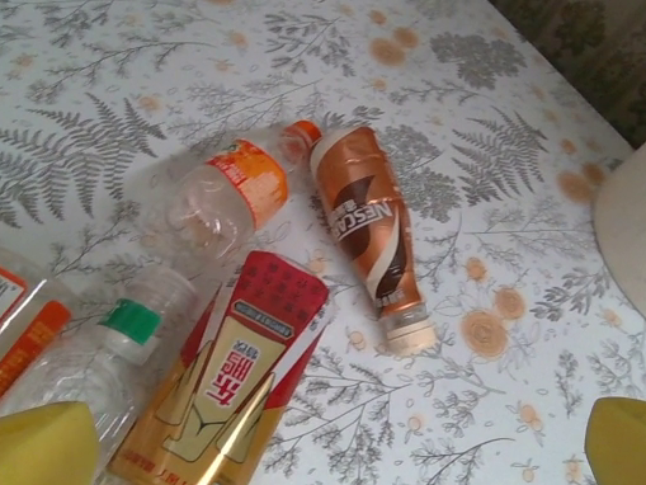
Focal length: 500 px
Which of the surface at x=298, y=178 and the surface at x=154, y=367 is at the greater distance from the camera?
Of the surface at x=298, y=178 and the surface at x=154, y=367, the one sitting further away is the surface at x=298, y=178.
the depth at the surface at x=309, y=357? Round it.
The image puts the surface at x=309, y=357 at a depth of 11 in.
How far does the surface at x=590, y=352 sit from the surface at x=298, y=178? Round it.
The surface at x=590, y=352 lies at a distance from the surface at x=298, y=178 of about 11 in.
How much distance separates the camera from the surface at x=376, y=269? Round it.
The depth at the surface at x=376, y=269 is 13 in.
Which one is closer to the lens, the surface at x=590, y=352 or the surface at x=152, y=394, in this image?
Of the surface at x=590, y=352 and the surface at x=152, y=394, the one in front from the camera's view is the surface at x=152, y=394.
